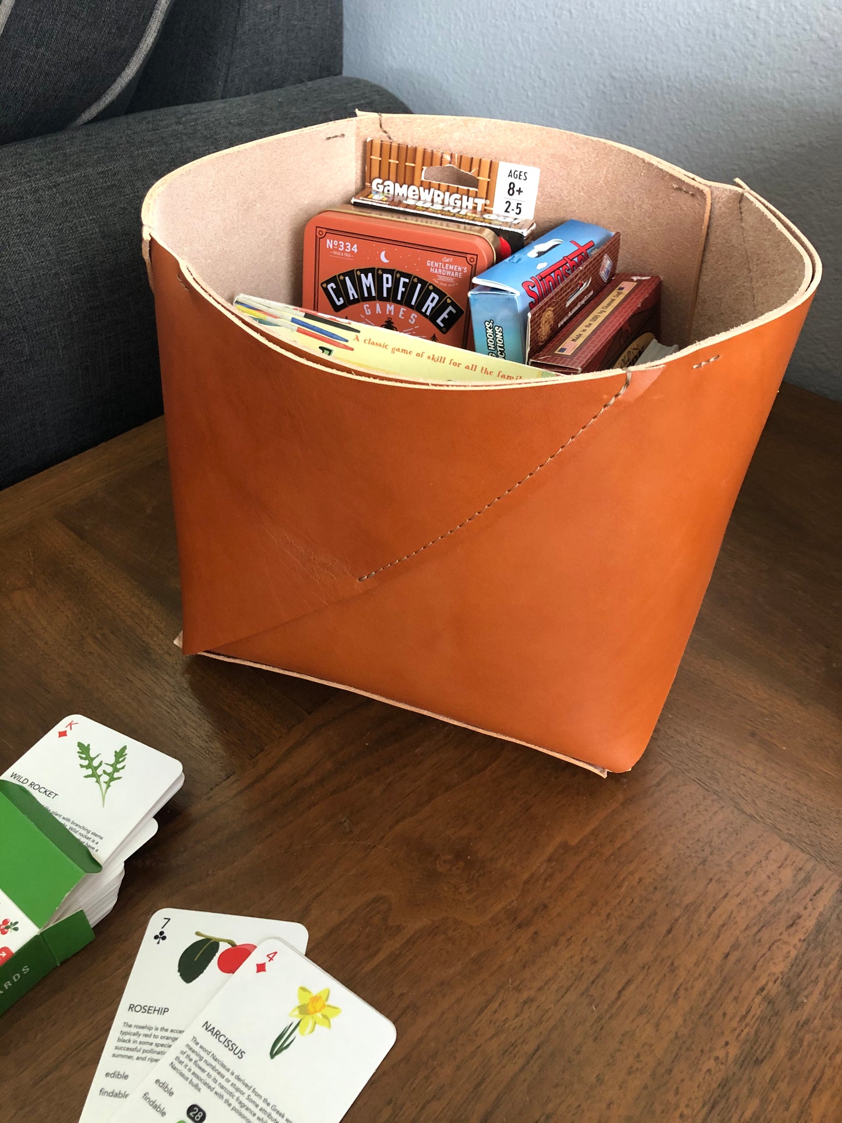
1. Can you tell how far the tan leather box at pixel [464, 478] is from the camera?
44.1 centimetres
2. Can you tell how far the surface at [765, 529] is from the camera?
62.6 centimetres
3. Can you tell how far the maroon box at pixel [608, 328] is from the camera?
53.2 centimetres
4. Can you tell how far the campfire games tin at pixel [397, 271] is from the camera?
57.9 centimetres
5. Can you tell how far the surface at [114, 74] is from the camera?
72.2 centimetres
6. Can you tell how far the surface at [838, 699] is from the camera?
54.0 centimetres
